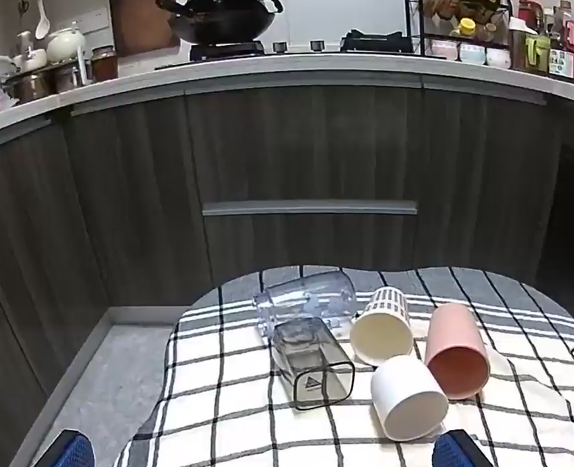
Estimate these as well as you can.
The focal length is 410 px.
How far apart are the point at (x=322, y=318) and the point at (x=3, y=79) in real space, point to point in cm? around 164.5 centimeters
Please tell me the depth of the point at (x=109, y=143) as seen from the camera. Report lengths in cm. around 108.7 centimeters
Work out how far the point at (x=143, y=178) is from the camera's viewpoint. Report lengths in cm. around 112.8 centimeters
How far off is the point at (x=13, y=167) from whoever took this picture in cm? around 85.0 centimeters
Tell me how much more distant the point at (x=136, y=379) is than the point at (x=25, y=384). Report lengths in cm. around 28.6 centimeters
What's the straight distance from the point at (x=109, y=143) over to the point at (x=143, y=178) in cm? around 14.4 centimeters
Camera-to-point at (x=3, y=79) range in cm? around 132.2 centimeters
